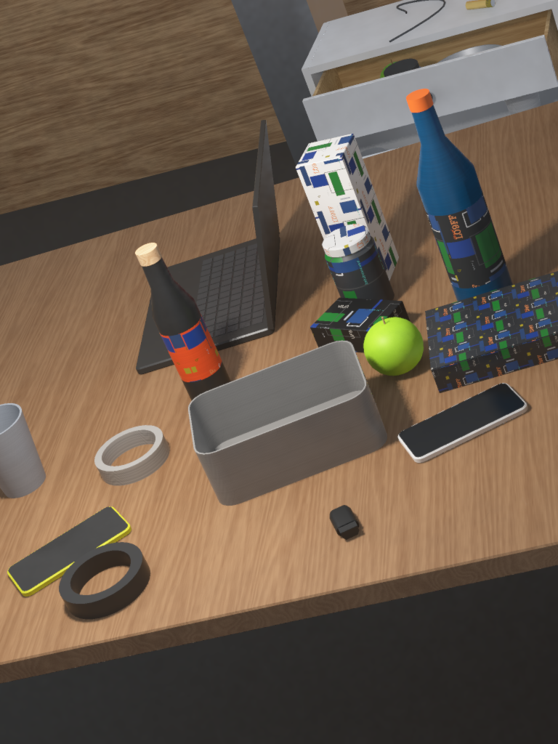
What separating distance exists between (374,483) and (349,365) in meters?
0.210

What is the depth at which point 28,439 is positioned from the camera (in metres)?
2.002

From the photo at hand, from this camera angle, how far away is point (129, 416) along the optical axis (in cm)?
209.9

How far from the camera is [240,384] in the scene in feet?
6.273

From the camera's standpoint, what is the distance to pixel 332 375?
1922mm

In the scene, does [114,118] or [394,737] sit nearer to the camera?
[394,737]

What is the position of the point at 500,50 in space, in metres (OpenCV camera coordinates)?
(0.457, -0.662, 3.141)

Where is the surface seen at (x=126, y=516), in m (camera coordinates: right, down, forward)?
(-0.189, 0.179, 1.888)

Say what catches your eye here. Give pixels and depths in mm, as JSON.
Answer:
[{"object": "bottle", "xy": [182, 327], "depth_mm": 1987}]

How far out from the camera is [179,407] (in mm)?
2069

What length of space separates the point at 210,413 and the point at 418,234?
504 mm

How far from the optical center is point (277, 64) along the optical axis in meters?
3.705

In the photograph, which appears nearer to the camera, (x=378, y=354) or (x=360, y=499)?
(x=360, y=499)

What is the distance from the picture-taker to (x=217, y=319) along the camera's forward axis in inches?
87.44

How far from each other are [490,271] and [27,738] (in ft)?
4.801

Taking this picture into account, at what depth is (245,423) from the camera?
1.939 metres

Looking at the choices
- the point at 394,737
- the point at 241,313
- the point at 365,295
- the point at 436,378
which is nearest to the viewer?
the point at 436,378

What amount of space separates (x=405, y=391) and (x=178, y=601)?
1.328 ft
